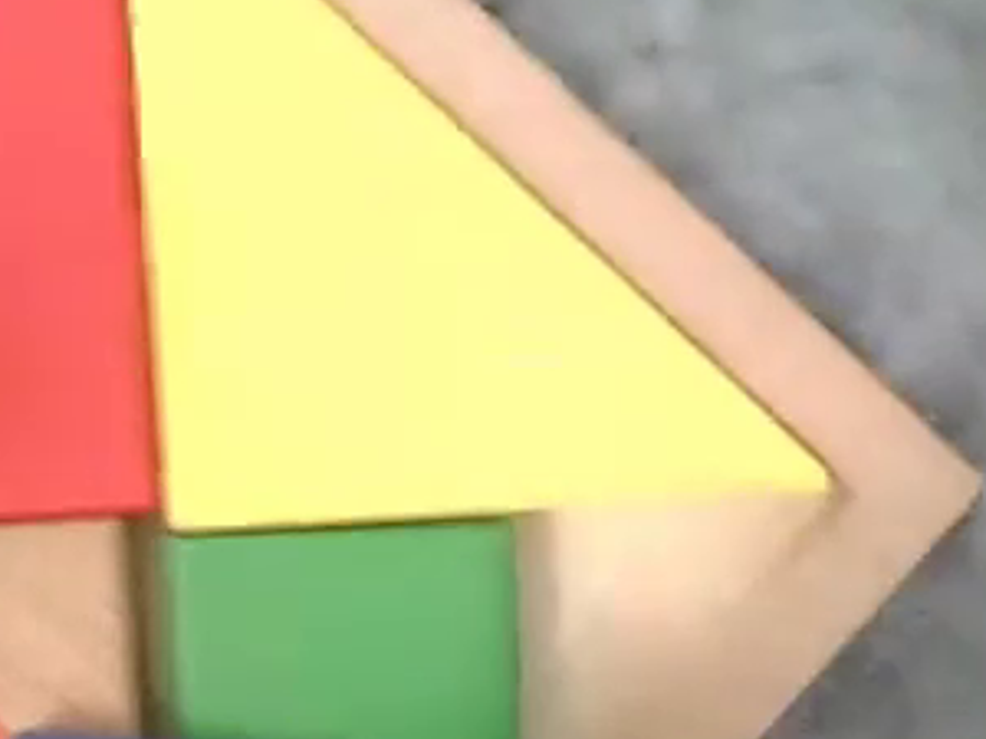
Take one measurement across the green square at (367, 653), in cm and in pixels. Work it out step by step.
Physical size ≈ 3.8 cm
Edges: (159, 653), (517, 653)
Size in the image = 517 - 159 = 358 px
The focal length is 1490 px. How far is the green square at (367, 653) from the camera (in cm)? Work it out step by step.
Depth = focal length × physical size / size in the image = 1490 × 3.8 / 358 = 15.8 cm
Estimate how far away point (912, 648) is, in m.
0.165
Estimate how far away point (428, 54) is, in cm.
14.8
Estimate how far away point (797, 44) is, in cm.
15.6
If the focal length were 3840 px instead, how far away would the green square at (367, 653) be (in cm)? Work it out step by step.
Depth = focal length × physical size / size in the image = 3840 × 3.8 / 358 = 40.8 cm
